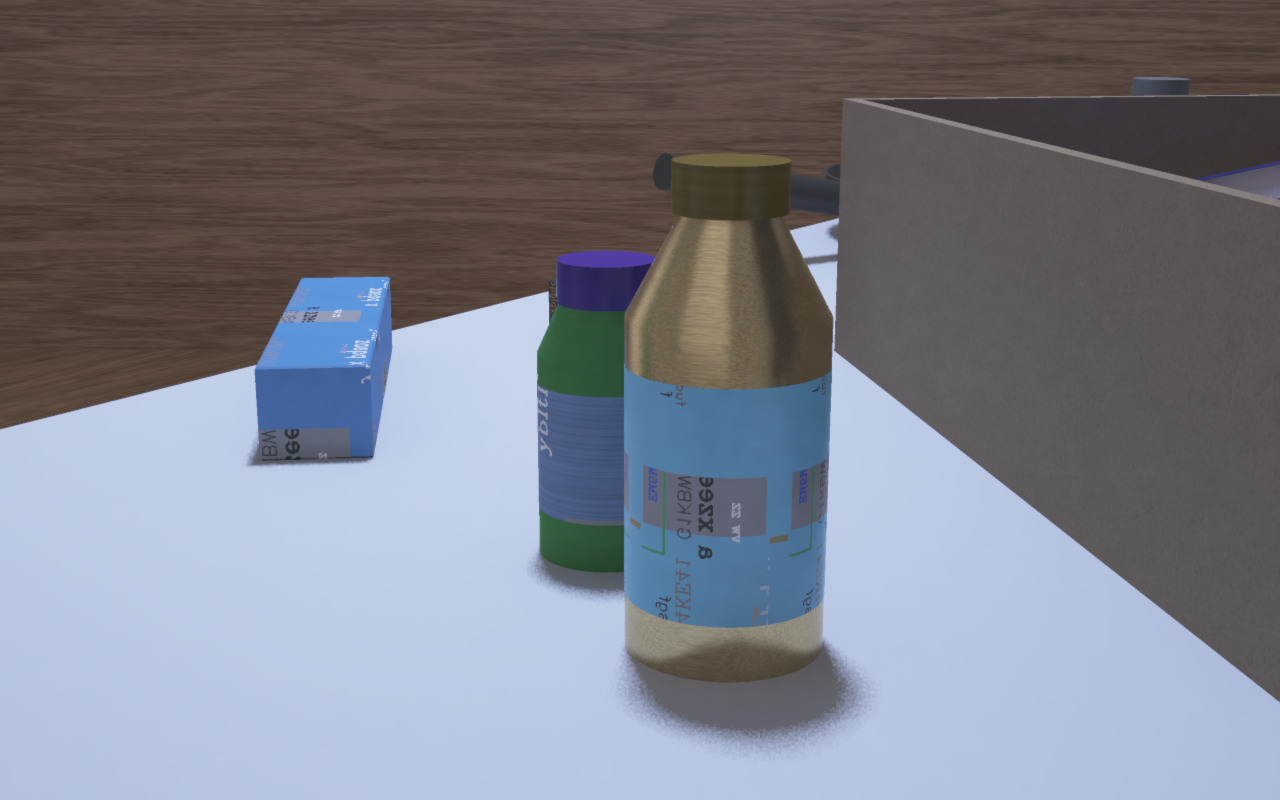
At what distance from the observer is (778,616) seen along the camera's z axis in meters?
0.403

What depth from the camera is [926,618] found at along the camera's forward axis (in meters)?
0.446

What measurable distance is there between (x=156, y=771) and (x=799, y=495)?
0.165m

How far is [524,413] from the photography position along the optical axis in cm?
65.5

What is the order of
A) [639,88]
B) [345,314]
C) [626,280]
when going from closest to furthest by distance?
[626,280] < [345,314] < [639,88]

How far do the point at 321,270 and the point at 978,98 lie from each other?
374.3 centimetres

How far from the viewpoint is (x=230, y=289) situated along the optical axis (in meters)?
4.359

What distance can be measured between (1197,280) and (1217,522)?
0.065 m

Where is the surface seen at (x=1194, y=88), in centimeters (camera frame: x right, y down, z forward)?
(143.3, -80.5, 410.8)

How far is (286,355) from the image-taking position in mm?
598

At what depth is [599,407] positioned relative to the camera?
0.466m

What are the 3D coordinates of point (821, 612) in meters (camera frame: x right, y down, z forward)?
(0.048, 0.056, 0.419)

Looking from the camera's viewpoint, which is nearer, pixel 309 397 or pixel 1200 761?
pixel 1200 761

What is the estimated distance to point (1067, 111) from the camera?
749mm

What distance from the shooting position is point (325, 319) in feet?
2.171

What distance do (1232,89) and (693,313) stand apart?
409.2 cm

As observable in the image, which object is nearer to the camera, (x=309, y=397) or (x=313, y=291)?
(x=309, y=397)
